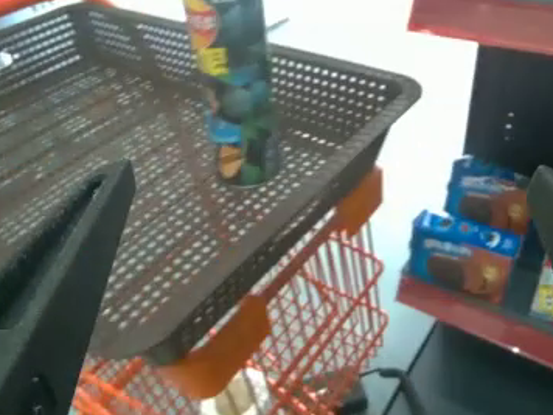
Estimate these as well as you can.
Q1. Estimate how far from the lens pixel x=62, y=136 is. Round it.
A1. 0.58 m

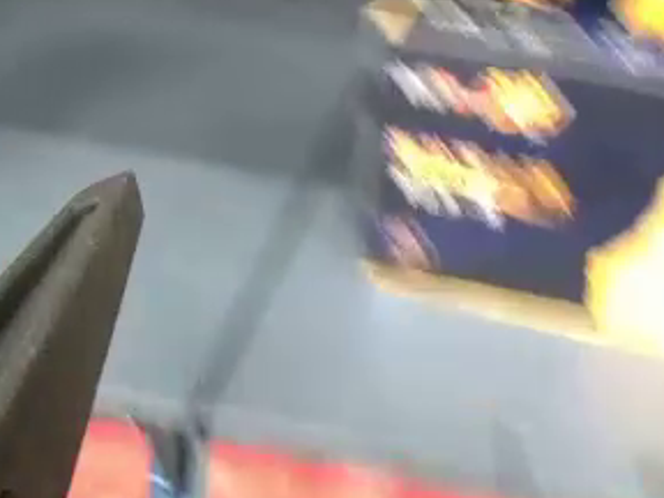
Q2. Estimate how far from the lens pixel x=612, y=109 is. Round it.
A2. 0.22 m

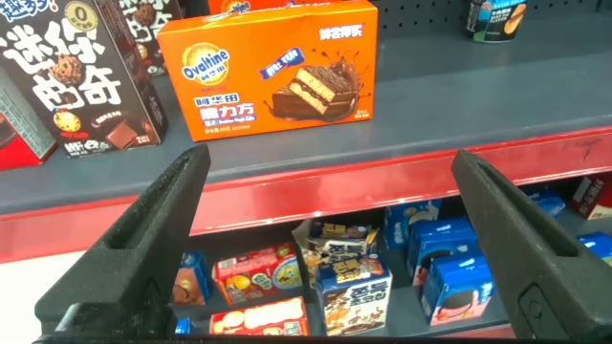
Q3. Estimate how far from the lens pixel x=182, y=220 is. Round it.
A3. 0.10 m

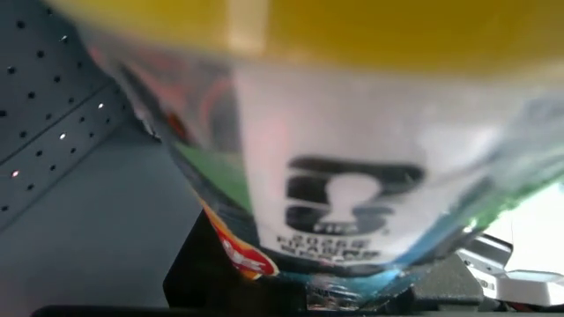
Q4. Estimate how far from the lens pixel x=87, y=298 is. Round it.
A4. 0.22 m

